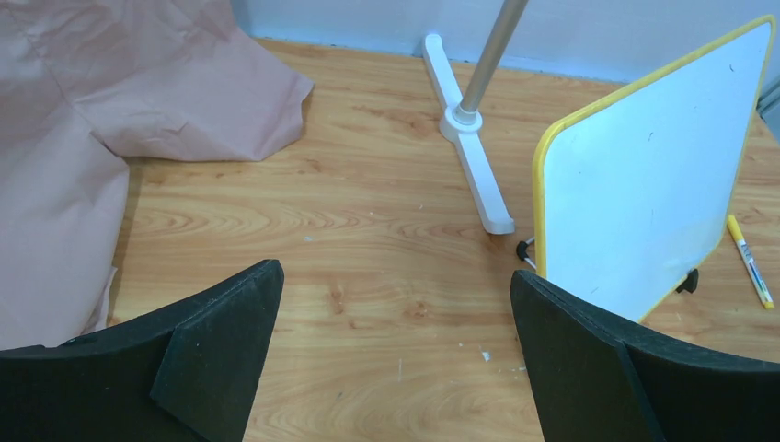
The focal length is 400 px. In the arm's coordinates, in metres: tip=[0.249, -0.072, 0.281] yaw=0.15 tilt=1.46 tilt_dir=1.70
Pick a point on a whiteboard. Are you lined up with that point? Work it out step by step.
Whiteboard: at (637, 157)
Where the gripper would land if it went straight down: (350, 400)
Gap right in the image ≈ 0.206 m
Gap up in the image ≈ 0.159 m
Image right, in the arm's axes = (cos(yaw), sin(yaw)) = (cos(0.15), sin(0.15)) = (0.989, 0.149)
Image up, in the arm's axes = (-sin(yaw), cos(yaw)) = (-0.149, 0.989)
Move = gap right × image right + gap up × image up = 0.206 × (0.989, 0.149) + 0.159 × (-0.149, 0.989) = (0.180, 0.188) m
Target = tip + move = (0.249, -0.072) + (0.180, 0.188) = (0.429, 0.116) m
Length of the move = √(0.180² + 0.188²) = 0.260 m
Lined up (within 0.02 m)? 0.260 ≥ 0.02, so no
